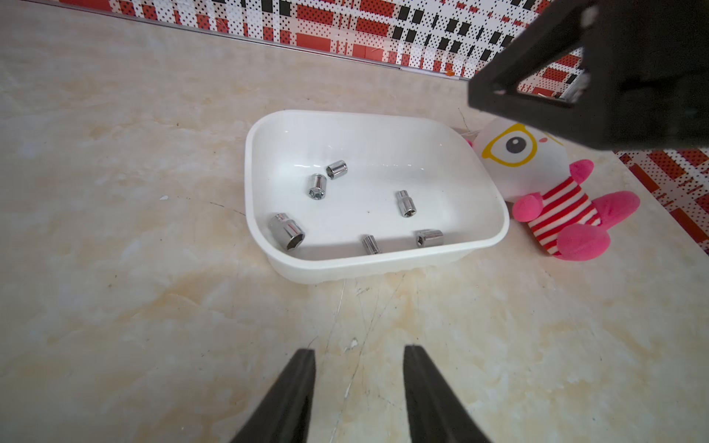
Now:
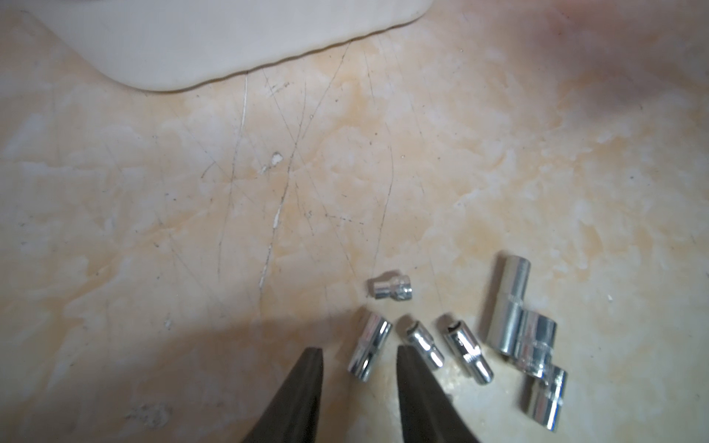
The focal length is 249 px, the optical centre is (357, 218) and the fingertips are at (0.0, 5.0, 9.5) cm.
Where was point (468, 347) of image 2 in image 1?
out of view
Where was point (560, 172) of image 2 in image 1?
[540, 401]
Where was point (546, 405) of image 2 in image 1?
out of view
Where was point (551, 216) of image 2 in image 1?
[531, 438]
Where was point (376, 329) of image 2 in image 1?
out of view
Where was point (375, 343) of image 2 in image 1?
out of view
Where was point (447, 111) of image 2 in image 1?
[464, 331]
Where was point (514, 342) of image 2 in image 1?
out of view
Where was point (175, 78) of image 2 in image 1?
[309, 281]
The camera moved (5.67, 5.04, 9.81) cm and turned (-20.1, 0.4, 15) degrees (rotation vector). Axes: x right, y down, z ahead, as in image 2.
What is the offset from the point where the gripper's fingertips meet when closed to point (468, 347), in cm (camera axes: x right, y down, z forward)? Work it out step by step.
Same point in image 1: out of view, so can't triangulate
Depth by eye ≈ 11.7 cm
Right of the camera ≈ 5.2 cm
Down from the camera ≈ 5.7 cm
From the fingertips = (right, down, depth) - fingertips = (5.2, 5.7, 11.7) - (0.0, 5.0, 9.5) = (5.2, 0.7, 2.2) cm
Between the fingers? no
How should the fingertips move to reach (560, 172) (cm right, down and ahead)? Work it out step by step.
Same point in image 1: (540, 401)
Lens distortion: small, but non-square pixels can throw off triangulation
Depth by eye ≈ 16.3 cm
Right of the camera ≈ 13.3 cm
Down from the camera ≈ -2.8 cm
From the fingertips = (right, down, depth) - fingertips = (13.3, -2.8, 16.3) - (0.0, 5.0, 9.5) = (13.3, -7.8, 6.8) cm
Between the fingers? no
